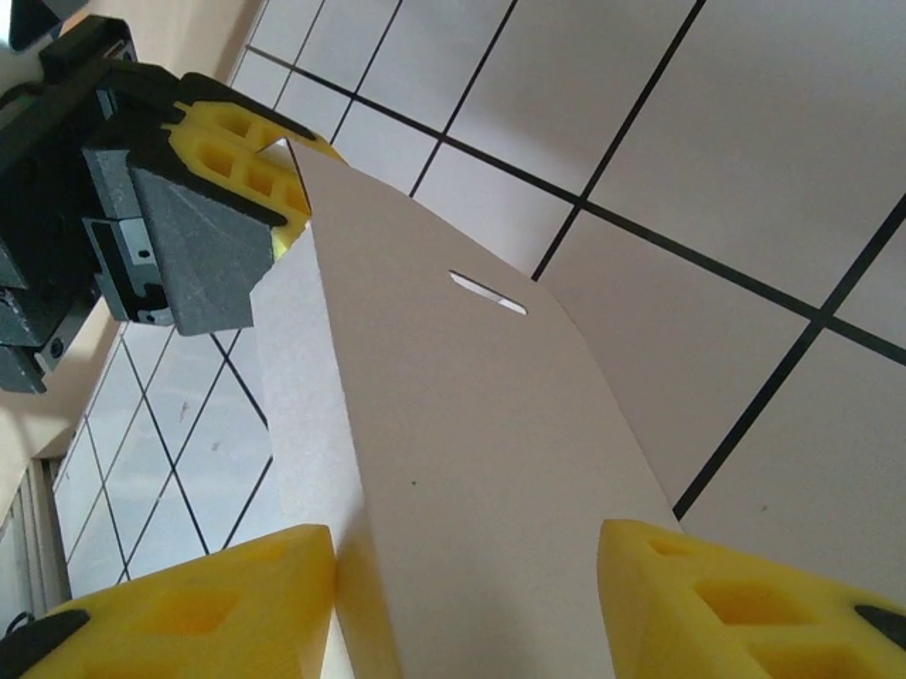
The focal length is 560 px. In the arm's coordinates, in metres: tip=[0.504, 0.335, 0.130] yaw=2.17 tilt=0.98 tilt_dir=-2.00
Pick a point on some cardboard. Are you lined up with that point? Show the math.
Cardboard: pixel (450, 430)
Where the gripper would land if lowered vertically: (484, 550)
Error right in the picture ~ -0.013 m
Error up in the picture ~ 0.023 m
Picture right, in the arm's axes = (cos(yaw), sin(yaw)) = (cos(2.17), sin(2.17)) = (-0.564, 0.826)
Picture up, in the arm's axes = (-sin(yaw), cos(yaw)) = (-0.826, -0.564)
Move = error right * picture right + error up * picture up = -0.013 * (-0.564, 0.826) + 0.023 * (-0.826, -0.564) = (-0.012, -0.024) m
Goal = tip + move = (0.504, 0.335) + (-0.012, -0.024) = (0.492, 0.311) m
Distance to move = sqrt((-0.012)**2 + (-0.024)**2) = 0.027 m
Lined up (within 0.02 m)? 0.027 >= 0.02, so no
